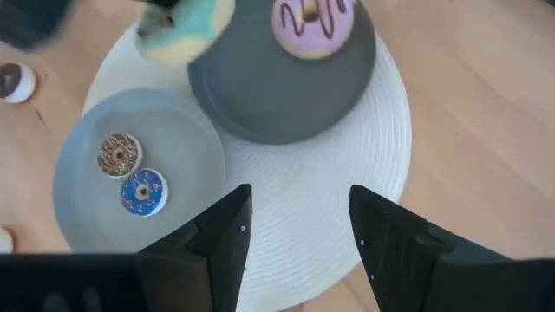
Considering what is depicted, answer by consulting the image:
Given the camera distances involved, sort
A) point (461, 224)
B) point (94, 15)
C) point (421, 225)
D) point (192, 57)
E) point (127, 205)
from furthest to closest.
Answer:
point (94, 15) → point (127, 205) → point (461, 224) → point (192, 57) → point (421, 225)

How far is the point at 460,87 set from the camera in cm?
27.8

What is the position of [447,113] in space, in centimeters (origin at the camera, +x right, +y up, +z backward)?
(16.7, 4.3, -27.5)

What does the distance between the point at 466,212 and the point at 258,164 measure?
20.1 centimetres

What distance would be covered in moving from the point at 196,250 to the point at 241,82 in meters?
0.27

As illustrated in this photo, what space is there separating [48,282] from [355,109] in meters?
0.28

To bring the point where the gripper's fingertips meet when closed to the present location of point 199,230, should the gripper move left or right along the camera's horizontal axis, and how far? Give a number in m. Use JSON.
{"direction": "left", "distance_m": 0.030}

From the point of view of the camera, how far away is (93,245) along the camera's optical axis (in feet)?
0.97

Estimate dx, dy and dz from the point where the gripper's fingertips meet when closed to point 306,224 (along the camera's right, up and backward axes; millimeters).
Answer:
(17, -48, -166)

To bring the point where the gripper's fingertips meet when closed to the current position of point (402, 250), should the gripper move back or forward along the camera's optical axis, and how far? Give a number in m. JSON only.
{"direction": "back", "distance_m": 0.039}

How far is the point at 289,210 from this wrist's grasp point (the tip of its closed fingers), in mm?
175

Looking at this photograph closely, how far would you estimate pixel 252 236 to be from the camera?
11.09 inches

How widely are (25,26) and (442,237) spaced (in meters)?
0.19

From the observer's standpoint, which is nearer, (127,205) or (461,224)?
(461,224)

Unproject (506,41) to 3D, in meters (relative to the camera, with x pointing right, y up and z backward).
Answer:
(0.227, 0.115, -0.278)

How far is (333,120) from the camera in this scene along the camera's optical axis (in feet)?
0.92

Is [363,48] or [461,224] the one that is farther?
[363,48]

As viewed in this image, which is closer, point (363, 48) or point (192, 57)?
point (192, 57)

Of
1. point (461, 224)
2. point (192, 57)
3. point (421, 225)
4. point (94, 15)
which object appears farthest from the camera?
point (94, 15)

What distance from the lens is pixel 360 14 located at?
0.29 m

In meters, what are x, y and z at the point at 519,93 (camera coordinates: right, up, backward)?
(0.232, 0.061, -0.268)

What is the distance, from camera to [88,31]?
14.19 inches

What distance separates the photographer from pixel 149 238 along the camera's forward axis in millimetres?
294

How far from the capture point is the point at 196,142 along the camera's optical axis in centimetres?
30.4

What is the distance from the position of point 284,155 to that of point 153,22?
162 mm

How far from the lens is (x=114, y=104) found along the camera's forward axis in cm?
31.5

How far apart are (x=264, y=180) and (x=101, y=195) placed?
0.605ft
